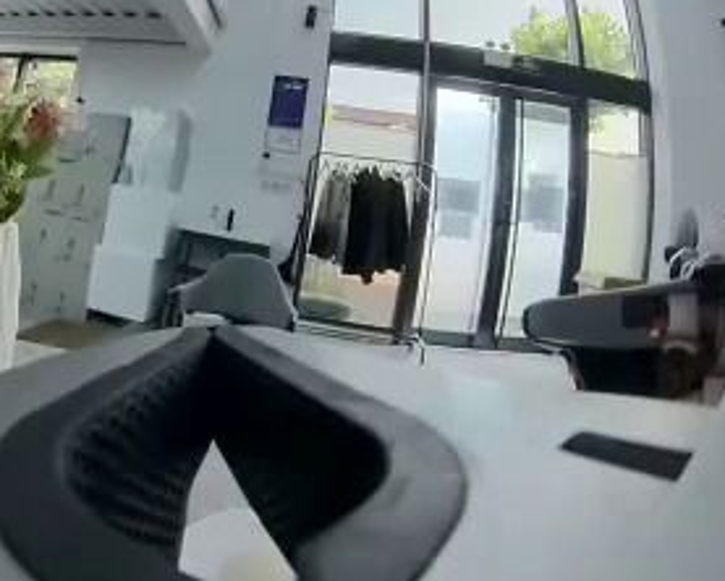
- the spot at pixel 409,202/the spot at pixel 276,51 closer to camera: spot at pixel 276,51
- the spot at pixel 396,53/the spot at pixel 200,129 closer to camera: spot at pixel 200,129
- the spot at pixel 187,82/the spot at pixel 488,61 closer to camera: spot at pixel 187,82
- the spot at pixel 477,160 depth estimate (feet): 12.2
